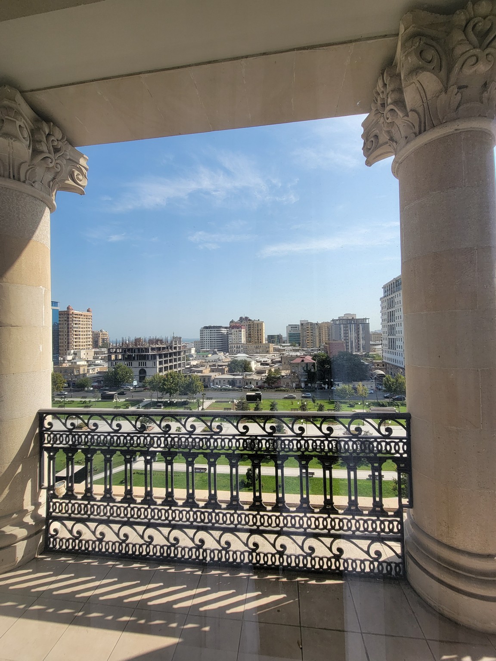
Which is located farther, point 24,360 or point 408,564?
point 24,360

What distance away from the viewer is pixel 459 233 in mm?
1701

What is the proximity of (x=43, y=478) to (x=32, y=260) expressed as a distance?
1.90m

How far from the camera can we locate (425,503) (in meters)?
1.78

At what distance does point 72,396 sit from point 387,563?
3.51 meters

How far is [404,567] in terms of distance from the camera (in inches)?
74.2

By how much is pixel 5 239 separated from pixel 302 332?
10.7ft

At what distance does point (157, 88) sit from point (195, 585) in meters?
3.82

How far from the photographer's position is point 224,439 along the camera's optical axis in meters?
2.08

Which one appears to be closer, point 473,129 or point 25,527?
point 473,129

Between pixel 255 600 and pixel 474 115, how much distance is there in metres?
3.51

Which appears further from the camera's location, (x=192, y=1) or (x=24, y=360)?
(x=24, y=360)

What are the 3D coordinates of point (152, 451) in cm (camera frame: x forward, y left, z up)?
(218, 79, -100)

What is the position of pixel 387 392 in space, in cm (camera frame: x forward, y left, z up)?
(307, -162, -72)

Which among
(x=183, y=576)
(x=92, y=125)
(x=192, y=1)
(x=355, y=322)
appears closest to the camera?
(x=192, y=1)

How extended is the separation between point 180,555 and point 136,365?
2502mm

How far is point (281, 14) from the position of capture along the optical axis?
67.7 inches

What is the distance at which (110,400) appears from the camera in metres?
3.29

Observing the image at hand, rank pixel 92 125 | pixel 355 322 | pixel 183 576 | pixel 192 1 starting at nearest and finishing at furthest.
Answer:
pixel 192 1, pixel 183 576, pixel 92 125, pixel 355 322

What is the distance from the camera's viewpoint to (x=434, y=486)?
173 centimetres

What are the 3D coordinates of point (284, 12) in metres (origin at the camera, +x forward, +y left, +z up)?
(1.71, -0.24, 2.05)

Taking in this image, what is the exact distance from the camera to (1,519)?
2.05 metres

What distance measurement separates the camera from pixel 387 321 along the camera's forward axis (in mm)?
2680
